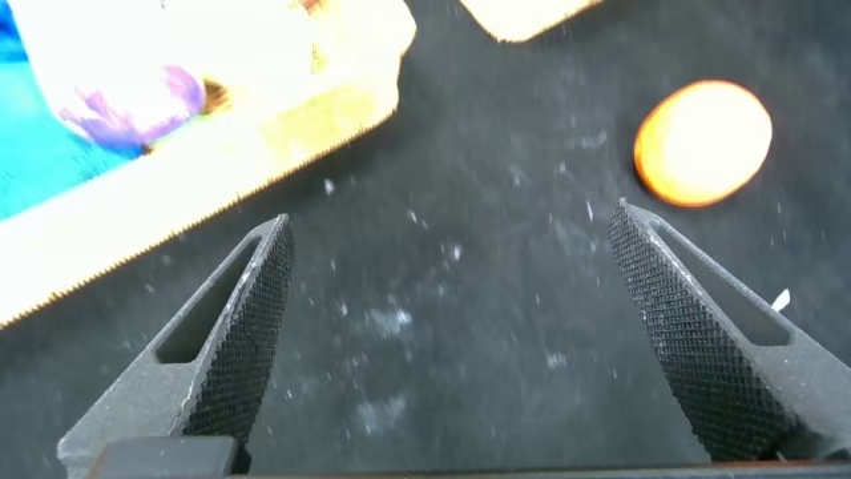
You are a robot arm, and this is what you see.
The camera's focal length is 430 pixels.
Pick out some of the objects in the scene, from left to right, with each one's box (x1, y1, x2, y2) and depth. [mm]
pale yellow object: [0, 0, 415, 327]; 192 mm
purple ball: [57, 65, 205, 148]; 208 mm
orange egg-shaped object: [634, 80, 773, 206]; 253 mm

